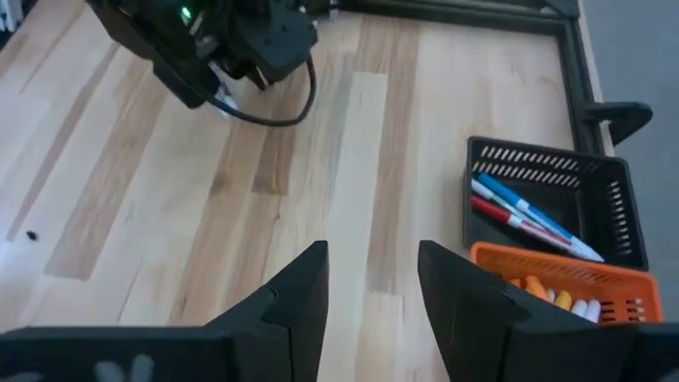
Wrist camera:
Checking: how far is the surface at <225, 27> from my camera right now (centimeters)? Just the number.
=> 29.8
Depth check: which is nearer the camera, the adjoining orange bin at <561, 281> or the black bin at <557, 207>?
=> adjoining orange bin
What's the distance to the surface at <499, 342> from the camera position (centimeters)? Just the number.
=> 6.1
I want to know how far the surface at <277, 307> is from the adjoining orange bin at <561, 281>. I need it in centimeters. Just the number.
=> 33.5
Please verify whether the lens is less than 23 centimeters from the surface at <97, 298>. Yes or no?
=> No.
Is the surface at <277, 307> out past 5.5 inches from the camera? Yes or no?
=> No.
